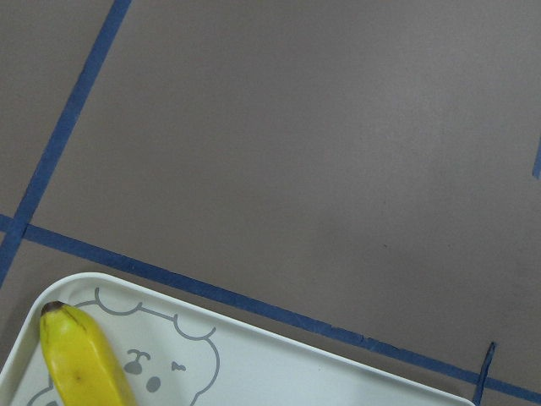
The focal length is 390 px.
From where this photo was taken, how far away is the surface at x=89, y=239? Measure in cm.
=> Estimated at 26.0 cm.
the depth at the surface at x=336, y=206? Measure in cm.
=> Close to 32.0 cm.
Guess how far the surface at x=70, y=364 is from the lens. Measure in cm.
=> Depth: 22.2 cm.
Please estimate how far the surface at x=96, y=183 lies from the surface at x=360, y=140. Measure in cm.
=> About 20.6 cm.
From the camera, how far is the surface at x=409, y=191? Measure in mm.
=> Depth: 344 mm.
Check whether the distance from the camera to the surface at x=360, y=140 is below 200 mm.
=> No
